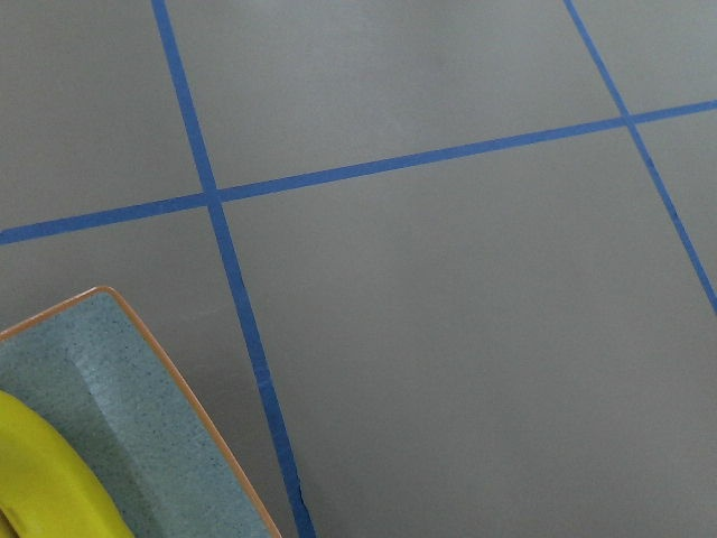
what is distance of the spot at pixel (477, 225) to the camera 427mm
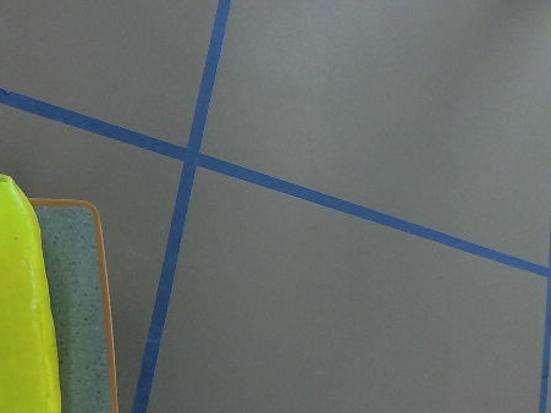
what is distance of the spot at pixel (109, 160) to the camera 393mm
